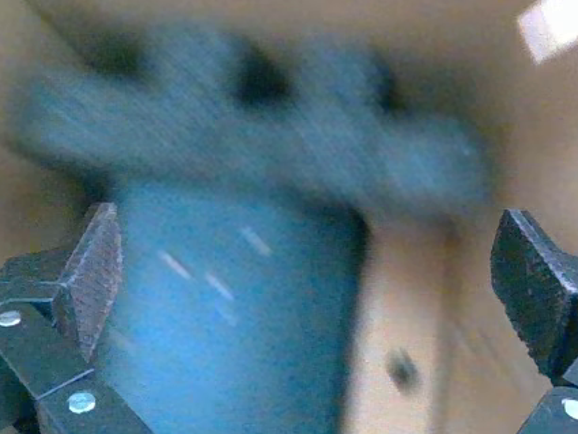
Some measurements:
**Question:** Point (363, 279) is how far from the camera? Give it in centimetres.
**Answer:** 37.9 cm.

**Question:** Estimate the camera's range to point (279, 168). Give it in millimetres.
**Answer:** 297 mm.

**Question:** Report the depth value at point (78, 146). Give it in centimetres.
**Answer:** 28.7 cm.

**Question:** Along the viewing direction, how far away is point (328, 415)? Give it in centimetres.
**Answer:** 38.4 cm.

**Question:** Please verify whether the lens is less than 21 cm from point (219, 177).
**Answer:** No.

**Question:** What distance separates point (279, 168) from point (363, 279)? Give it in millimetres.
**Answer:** 116 mm.

